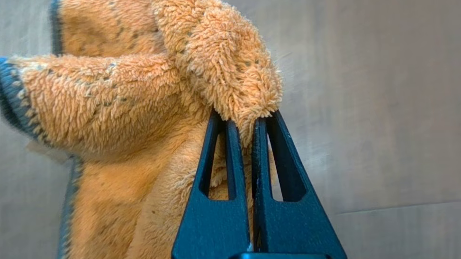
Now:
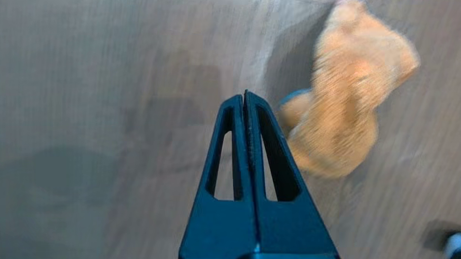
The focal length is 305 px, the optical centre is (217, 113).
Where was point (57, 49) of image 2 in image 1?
out of view
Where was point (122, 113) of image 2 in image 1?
out of view
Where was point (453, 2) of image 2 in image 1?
out of view
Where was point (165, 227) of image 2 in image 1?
out of view
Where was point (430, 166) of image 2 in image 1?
out of view
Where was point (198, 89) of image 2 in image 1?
out of view
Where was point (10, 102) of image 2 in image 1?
out of view
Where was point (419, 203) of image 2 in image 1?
out of view
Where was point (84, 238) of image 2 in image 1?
out of view
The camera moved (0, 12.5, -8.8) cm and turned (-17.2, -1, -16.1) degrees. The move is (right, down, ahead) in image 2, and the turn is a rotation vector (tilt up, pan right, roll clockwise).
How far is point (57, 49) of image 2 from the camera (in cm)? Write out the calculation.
Same point in image 1: out of view, so can't triangulate
Estimated depth ≈ 27.7 cm
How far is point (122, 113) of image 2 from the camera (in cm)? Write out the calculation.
Same point in image 1: out of view, so can't triangulate
Estimated depth ≈ 29.0 cm
